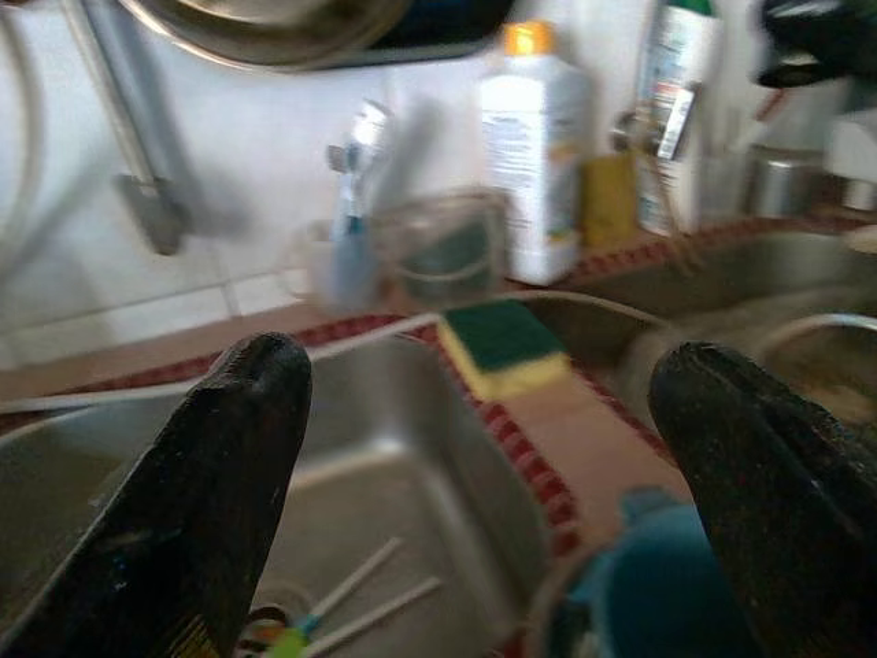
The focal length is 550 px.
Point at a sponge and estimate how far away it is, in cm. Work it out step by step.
Pixel: (503, 352)
Edge pixels: (457, 367), (543, 325)
Apparent size = √((543 − 457)² + (367 − 325)²) = 96 px
Real size ≈ 7.3 cm
Depth = focal length × real size / apparent size = 550 × 7.3 / 96 = 41.8 cm
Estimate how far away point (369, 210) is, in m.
0.54
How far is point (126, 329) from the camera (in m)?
0.51
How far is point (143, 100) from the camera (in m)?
0.44
